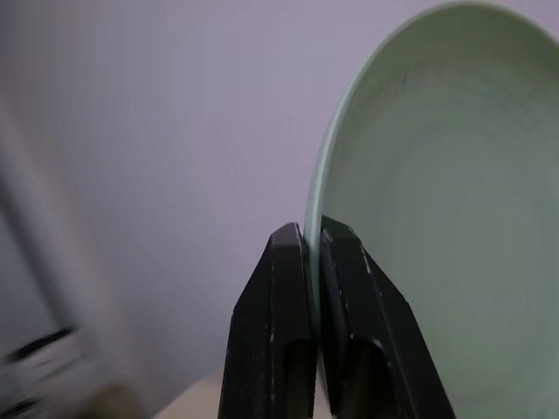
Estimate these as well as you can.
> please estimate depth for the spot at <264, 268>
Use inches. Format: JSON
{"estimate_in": 2.8}
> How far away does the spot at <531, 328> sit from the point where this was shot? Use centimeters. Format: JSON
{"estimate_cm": 14.4}
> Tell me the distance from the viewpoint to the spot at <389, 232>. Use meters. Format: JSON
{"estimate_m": 0.125}
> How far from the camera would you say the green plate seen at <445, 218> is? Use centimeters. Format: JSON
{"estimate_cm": 13.2}
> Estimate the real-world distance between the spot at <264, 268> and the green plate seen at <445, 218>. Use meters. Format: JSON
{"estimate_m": 0.093}
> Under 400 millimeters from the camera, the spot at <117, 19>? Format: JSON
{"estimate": false}
